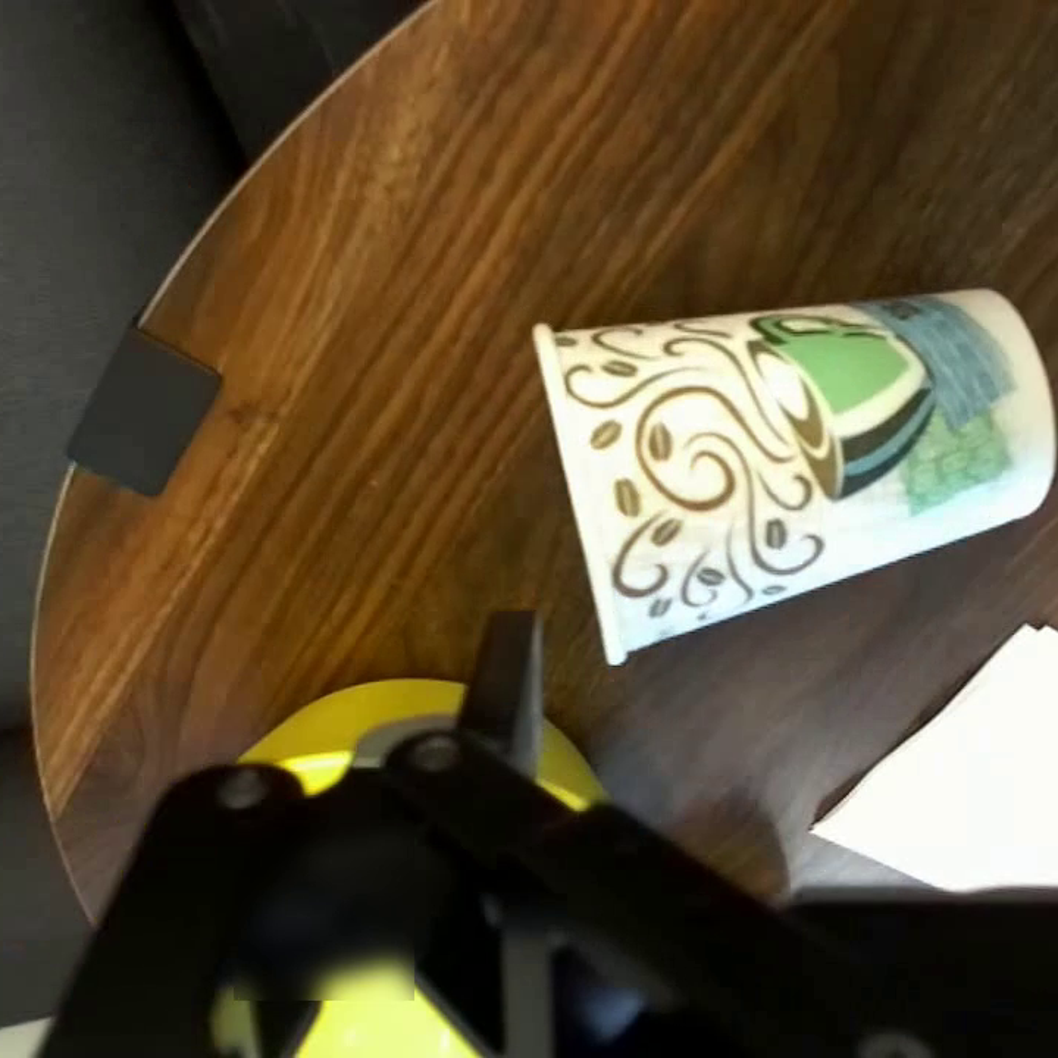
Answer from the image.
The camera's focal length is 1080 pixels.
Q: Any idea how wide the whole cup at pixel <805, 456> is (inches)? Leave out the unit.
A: 2.3
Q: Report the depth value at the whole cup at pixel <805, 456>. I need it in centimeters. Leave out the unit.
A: 21.6
